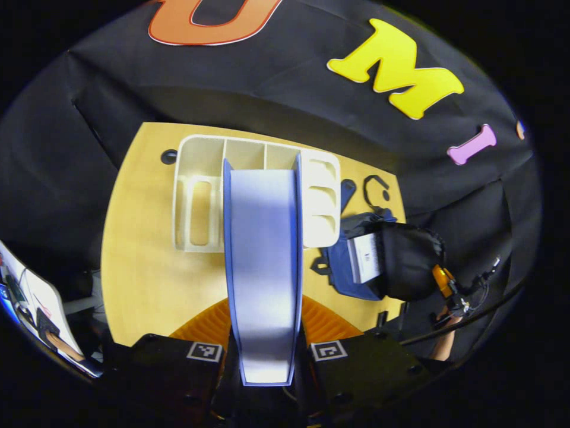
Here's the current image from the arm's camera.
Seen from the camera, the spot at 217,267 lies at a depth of 40 cm.
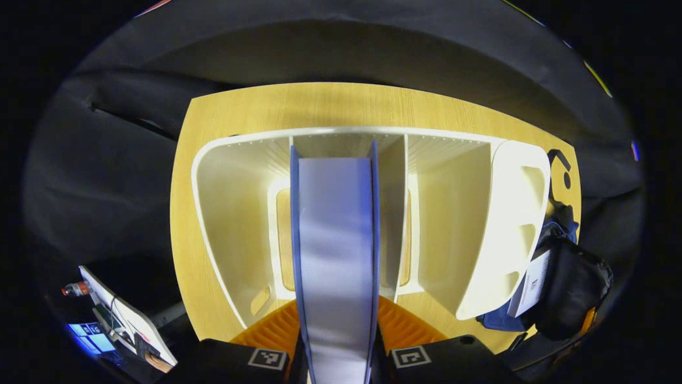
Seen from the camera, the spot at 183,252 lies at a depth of 29 cm.
